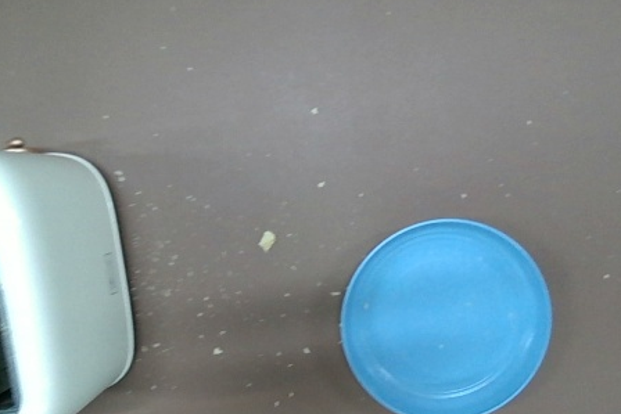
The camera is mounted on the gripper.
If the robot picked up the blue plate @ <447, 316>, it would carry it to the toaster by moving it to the left in the frame.
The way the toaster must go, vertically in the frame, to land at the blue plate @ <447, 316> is down.
